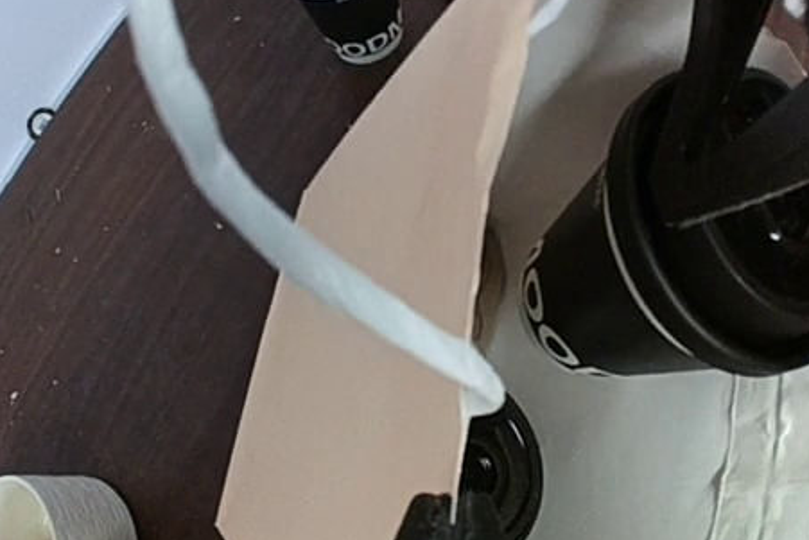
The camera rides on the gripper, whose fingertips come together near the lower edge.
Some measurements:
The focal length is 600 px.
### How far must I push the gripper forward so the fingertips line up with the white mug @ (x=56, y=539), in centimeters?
10.7 cm.

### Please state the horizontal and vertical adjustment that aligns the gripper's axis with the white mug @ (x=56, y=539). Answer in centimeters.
24.1 cm to the left; 21.4 cm down.

